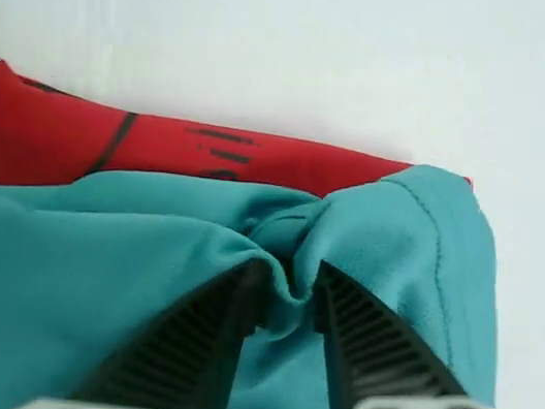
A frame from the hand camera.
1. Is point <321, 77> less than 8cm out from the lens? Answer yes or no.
No.
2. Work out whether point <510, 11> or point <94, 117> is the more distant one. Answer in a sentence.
Point <510, 11> is the more distant one.
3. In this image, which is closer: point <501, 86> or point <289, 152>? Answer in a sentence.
Pretty sure it's point <289, 152>.
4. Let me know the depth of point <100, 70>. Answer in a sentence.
The depth is 16.0cm.
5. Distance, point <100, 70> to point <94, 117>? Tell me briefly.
Around 3.0cm, point to point.
